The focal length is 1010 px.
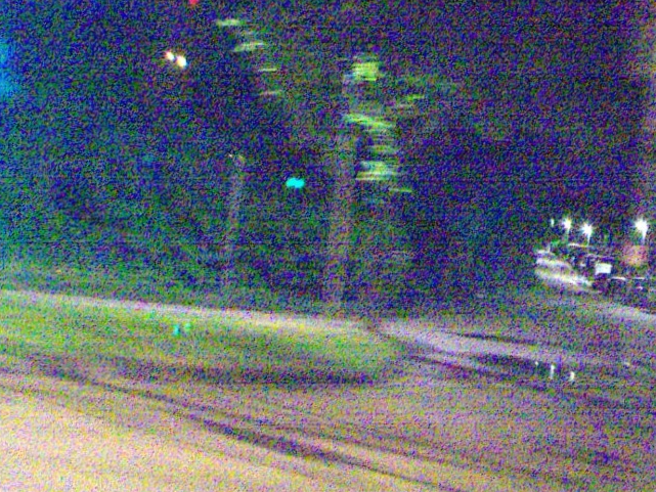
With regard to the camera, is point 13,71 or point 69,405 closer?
point 69,405

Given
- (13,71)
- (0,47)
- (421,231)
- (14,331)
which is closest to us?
(14,331)

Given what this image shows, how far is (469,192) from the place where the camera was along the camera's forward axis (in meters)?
48.5

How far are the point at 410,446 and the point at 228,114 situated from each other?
24.0 meters

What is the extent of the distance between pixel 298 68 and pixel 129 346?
207 inches

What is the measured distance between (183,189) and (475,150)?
25137mm

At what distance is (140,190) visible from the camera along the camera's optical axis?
29305mm

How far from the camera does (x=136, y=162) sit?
29.5m

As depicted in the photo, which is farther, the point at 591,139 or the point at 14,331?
the point at 591,139

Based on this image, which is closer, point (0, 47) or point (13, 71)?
point (13, 71)

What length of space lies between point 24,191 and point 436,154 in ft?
76.5

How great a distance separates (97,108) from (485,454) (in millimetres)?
24235

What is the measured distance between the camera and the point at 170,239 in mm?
29462

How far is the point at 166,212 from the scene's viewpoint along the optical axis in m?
29.9

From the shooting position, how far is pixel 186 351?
12.1m

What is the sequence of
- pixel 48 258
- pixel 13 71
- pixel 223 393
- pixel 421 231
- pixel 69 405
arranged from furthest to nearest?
pixel 421 231 → pixel 13 71 → pixel 48 258 → pixel 223 393 → pixel 69 405

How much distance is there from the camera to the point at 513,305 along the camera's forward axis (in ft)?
152

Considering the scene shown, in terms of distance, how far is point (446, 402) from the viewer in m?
11.8

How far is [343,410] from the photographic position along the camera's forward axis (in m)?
10.2

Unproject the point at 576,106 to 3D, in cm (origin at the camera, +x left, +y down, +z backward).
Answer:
(-396, -216, -1584)

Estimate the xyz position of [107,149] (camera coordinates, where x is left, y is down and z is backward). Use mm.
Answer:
(5657, -2459, -29225)

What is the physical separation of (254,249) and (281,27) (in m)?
13.7

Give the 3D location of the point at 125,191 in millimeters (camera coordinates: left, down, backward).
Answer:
(5538, -1444, -30906)
